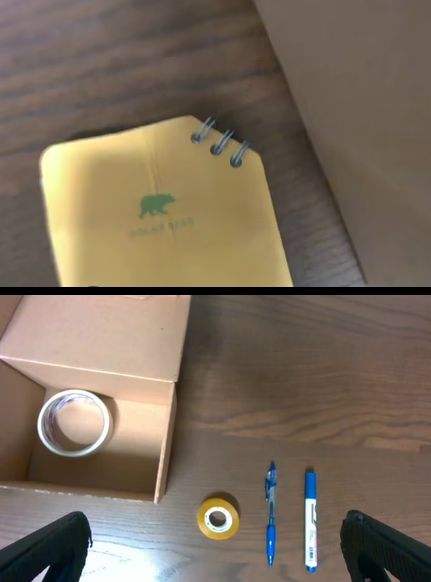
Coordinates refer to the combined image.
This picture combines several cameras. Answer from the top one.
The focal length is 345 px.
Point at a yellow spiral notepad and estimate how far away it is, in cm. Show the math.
Pixel: (170, 232)
Endpoints: (54, 265), (272, 209)
Size in the image = √((272 − 54)² + (265 − 209)²) = 225 px
Physical size ≈ 8.0 cm
Distance = focal length × physical size ÷ size in the image = 345 × 8.0 ÷ 225 = 12.3 cm
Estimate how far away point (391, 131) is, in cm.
8.1
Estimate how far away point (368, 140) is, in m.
0.093
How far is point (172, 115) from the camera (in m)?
0.145
